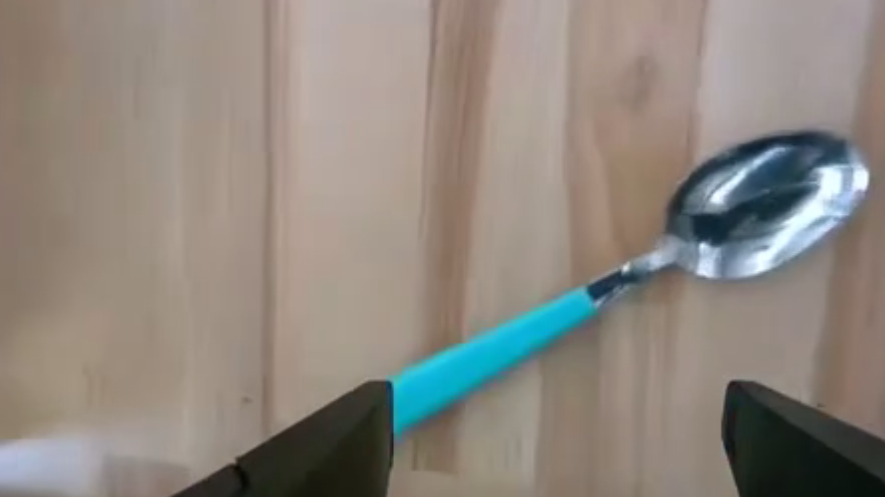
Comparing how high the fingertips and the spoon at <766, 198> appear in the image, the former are lower.
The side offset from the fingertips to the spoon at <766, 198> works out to 7 cm to the right.
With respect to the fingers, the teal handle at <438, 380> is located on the left.
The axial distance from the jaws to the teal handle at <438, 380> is 9 cm.
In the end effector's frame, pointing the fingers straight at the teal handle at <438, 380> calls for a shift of 3 cm to the left and 4 cm down.
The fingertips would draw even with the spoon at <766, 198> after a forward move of 9 cm.
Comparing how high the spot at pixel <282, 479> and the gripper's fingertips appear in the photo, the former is lower.
